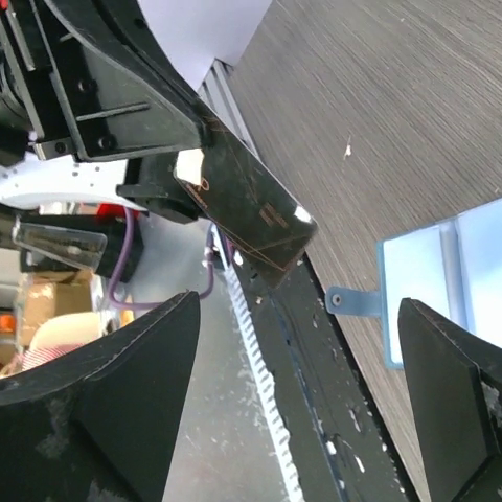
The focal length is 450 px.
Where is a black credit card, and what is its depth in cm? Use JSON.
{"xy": [247, 203], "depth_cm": 21.0}
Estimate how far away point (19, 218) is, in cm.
73.5
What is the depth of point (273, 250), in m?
0.209
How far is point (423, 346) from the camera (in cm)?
11.3
